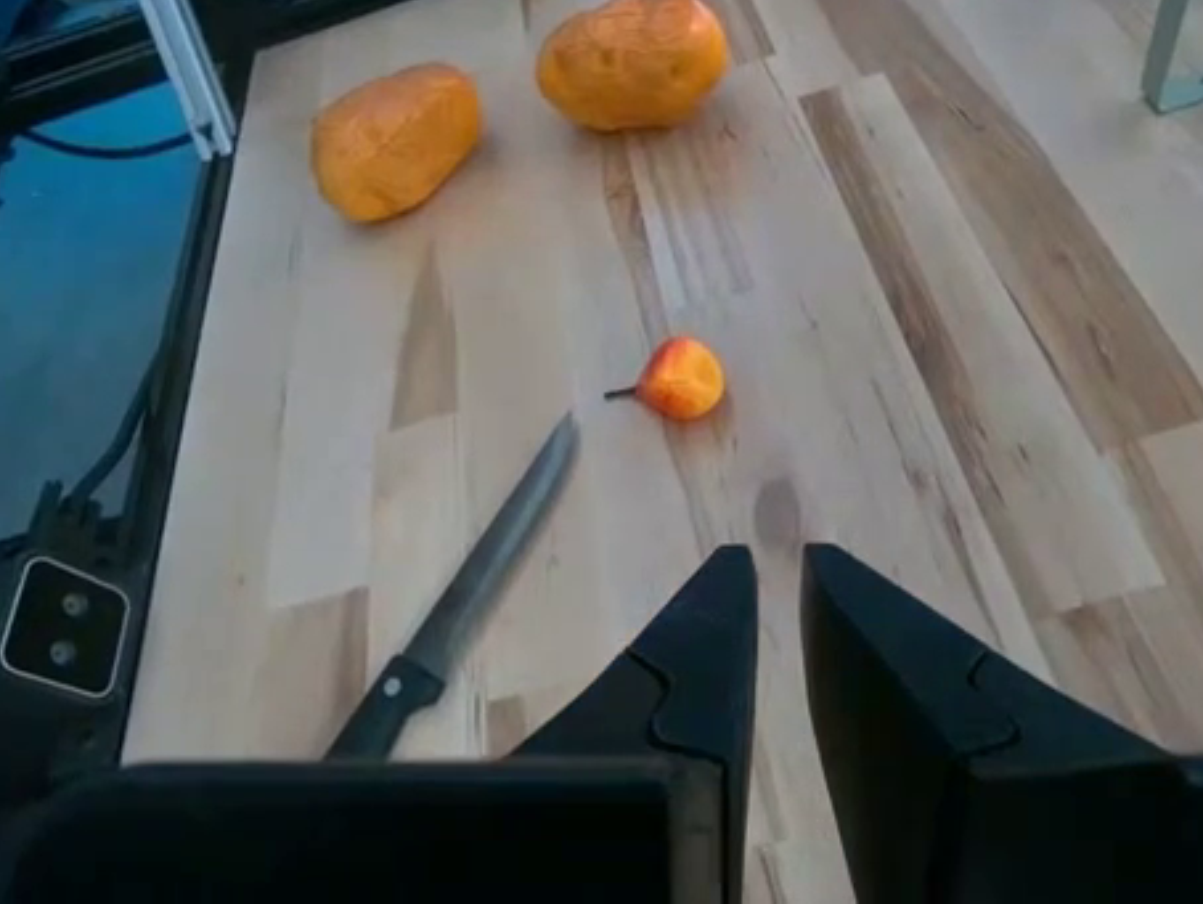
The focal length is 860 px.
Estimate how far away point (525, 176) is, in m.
0.44
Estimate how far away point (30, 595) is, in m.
0.29
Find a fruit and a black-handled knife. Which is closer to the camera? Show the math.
Fruit: at (398, 133), depth: about 41.1 cm
Black-handled knife: at (409, 682), depth: about 28.7 cm
Compare the depths: 28.7 < 41.1
Answer: black-handled knife
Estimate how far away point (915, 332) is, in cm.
33.3
